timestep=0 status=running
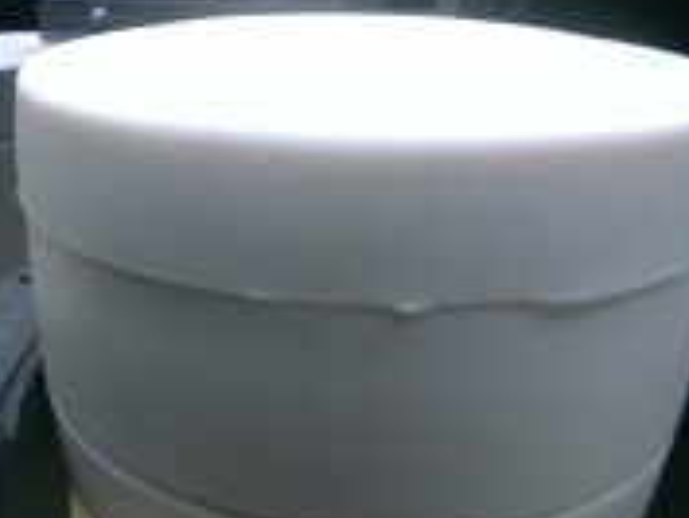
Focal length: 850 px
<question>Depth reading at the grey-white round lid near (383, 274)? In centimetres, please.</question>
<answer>5.5</answer>
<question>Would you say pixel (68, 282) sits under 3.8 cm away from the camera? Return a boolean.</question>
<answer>false</answer>
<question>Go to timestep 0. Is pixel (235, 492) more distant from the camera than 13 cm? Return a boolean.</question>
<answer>false</answer>
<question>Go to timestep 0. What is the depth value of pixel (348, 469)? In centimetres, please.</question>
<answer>6.1</answer>
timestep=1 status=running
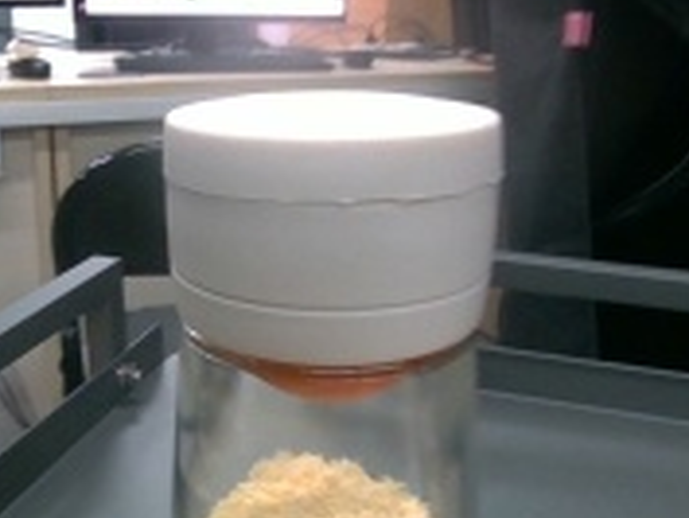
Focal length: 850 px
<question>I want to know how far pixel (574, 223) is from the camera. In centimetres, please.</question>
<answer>158.6</answer>
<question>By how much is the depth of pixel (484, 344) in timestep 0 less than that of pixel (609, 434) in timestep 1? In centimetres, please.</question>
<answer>29.5</answer>
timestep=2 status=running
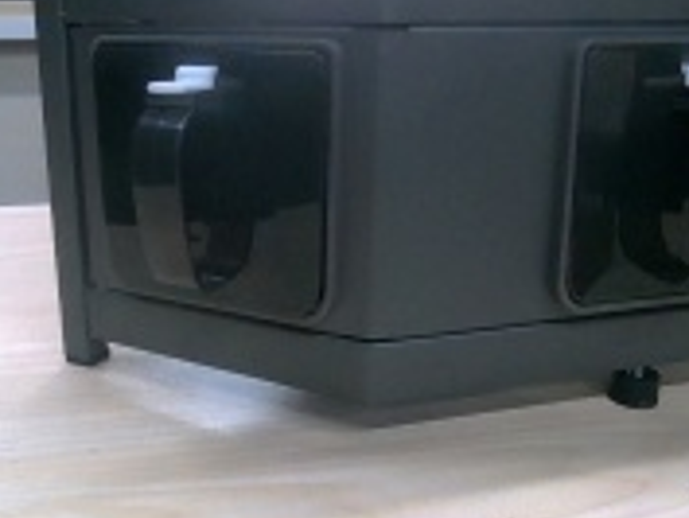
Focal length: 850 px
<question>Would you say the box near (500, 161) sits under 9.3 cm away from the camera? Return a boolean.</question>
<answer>false</answer>
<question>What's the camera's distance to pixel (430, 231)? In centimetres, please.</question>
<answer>20.2</answer>
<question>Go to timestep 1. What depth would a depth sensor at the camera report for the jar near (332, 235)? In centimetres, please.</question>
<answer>13.8</answer>
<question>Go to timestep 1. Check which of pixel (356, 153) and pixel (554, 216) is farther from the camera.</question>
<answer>pixel (554, 216)</answer>
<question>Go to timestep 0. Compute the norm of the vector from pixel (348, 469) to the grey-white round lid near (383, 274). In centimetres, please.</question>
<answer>1.5</answer>
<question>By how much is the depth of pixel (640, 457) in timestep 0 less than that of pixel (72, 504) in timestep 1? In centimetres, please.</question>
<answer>21.7</answer>
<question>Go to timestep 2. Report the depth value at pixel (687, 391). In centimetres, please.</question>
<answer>25.1</answer>
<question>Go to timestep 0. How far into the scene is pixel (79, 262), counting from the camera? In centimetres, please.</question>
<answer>6.2</answer>
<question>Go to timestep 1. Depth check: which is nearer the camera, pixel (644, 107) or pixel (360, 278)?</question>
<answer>pixel (360, 278)</answer>
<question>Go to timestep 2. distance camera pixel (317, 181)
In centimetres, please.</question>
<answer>19.6</answer>
